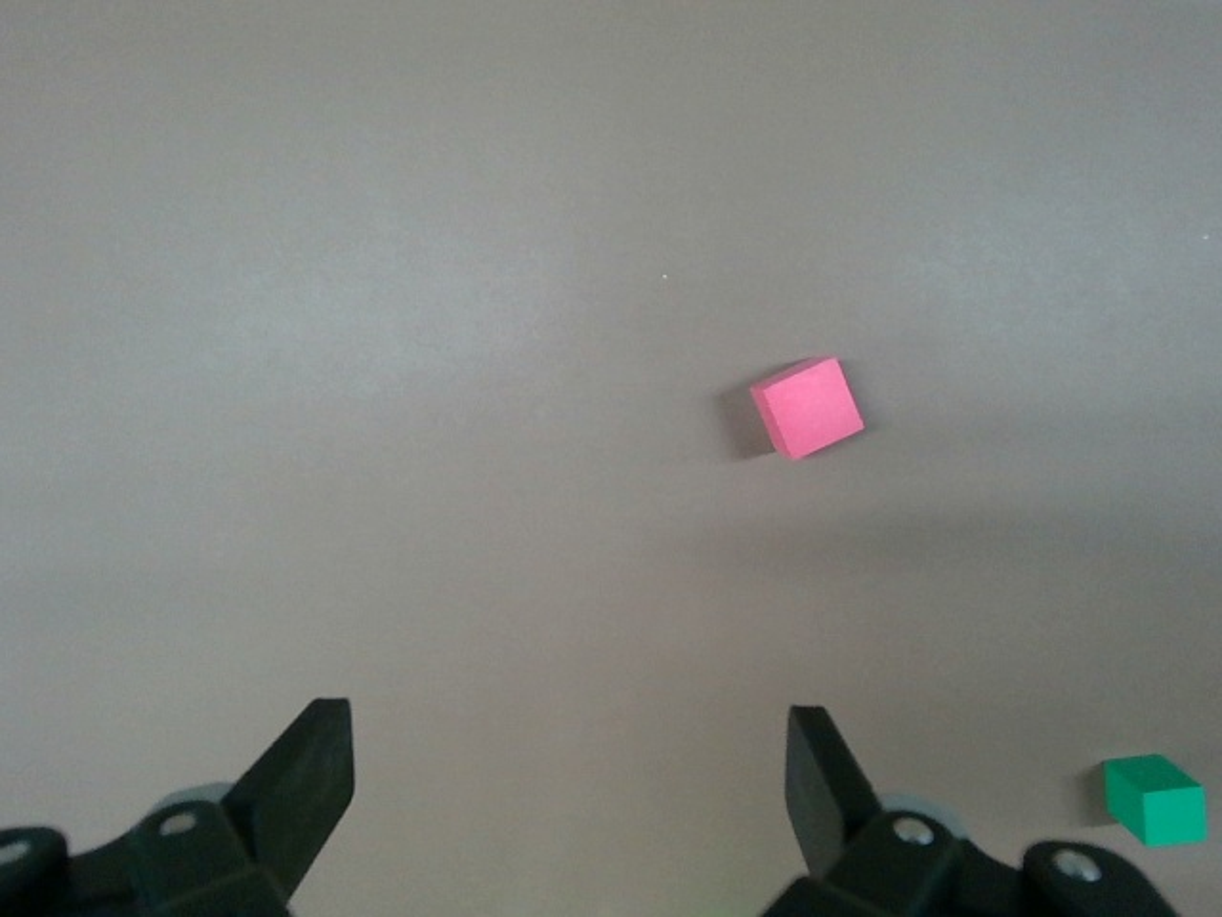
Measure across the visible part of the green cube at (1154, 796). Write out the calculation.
Actual span ≈ 7.2 cm
Edge pixels: (1151, 755), (1159, 844)
Apparent span = √((1159 − 1151)² + (844 − 755)²) = 89 px
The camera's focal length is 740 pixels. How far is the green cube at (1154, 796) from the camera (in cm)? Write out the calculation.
Depth = focal length × actual span ÷ apparent span = 740 × 7.2 ÷ 89 = 59.9 cm
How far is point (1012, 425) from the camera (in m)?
0.611
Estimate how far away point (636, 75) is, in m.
0.578
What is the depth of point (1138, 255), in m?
0.589
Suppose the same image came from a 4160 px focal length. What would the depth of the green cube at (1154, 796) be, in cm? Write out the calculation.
Depth = focal length × actual span ÷ apparent span = 4160 × 7.2 ÷ 89 = 336.5 cm
